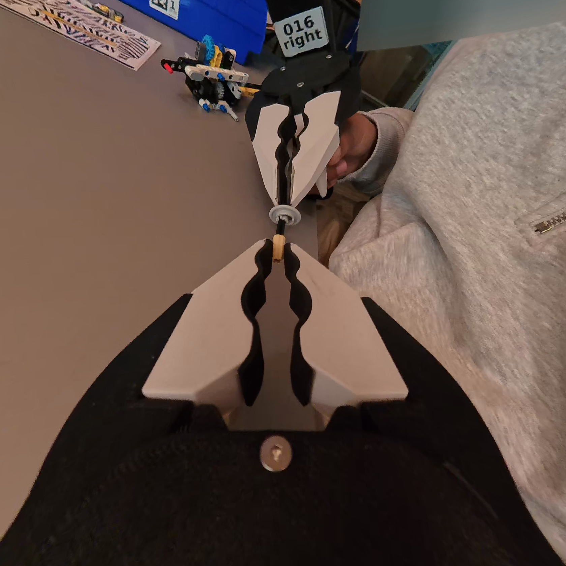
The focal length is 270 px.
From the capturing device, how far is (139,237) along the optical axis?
18.7cm

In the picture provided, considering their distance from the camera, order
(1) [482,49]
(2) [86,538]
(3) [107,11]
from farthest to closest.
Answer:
(3) [107,11], (1) [482,49], (2) [86,538]

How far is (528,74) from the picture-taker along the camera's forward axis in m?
0.17

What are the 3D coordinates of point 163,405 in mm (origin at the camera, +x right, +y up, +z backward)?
(-27, -28, -63)

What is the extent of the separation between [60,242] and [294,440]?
182 mm

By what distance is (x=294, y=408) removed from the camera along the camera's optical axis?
0.563 ft

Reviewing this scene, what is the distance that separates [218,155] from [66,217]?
0.16 metres

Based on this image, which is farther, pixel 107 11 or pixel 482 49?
pixel 107 11

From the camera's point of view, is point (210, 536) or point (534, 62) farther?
point (534, 62)

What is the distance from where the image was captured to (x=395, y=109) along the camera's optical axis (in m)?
0.30

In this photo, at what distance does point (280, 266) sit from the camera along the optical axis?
9.10 inches

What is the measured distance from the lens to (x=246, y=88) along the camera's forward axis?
13.33 inches

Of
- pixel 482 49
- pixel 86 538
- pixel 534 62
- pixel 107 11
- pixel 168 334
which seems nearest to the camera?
pixel 86 538

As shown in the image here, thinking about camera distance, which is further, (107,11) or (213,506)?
(107,11)

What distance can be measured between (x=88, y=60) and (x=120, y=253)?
0.25 metres

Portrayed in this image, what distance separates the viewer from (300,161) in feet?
0.55

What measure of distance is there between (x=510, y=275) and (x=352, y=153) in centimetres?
16.5

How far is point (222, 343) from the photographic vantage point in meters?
0.08

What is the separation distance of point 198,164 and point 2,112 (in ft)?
0.46

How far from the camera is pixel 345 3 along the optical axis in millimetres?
1588

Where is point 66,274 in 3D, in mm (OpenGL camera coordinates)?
(-124, 5, -154)

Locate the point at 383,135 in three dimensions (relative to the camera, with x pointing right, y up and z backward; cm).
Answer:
(10.5, 15.4, -27.5)

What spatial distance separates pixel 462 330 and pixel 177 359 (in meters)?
0.17
